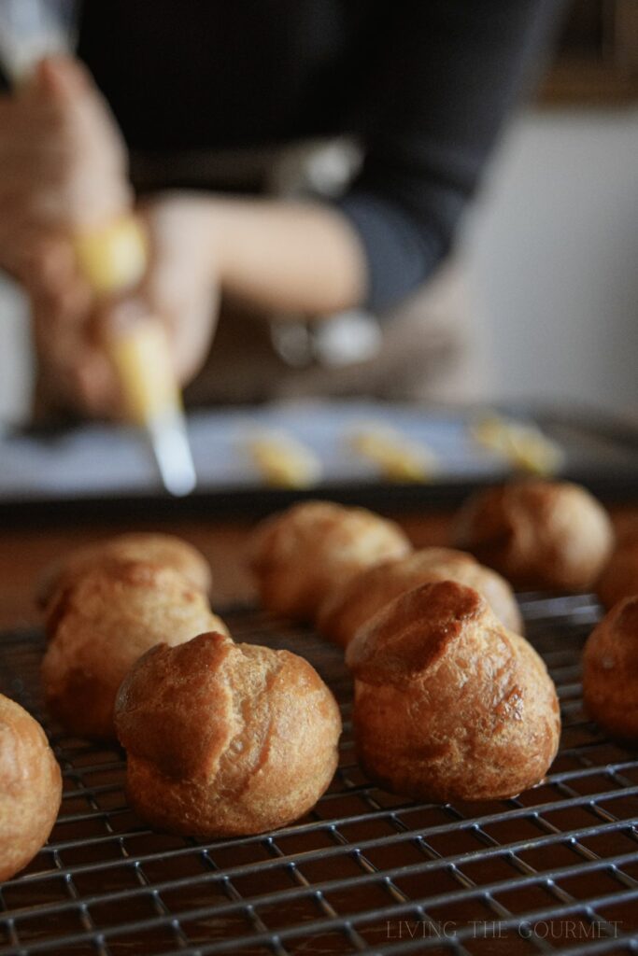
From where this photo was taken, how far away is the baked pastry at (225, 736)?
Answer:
In this image, the depth of the baked pastry at (225, 736) is roughly 43.0 cm.
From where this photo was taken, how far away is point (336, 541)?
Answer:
In this image, the depth of point (336, 541) is roughly 56.4 cm.
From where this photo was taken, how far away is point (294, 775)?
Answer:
In this image, the depth of point (294, 775) is roughly 43.0 cm.
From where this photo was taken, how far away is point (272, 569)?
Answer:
In this image, the depth of point (272, 569) is roughly 56.3 cm.
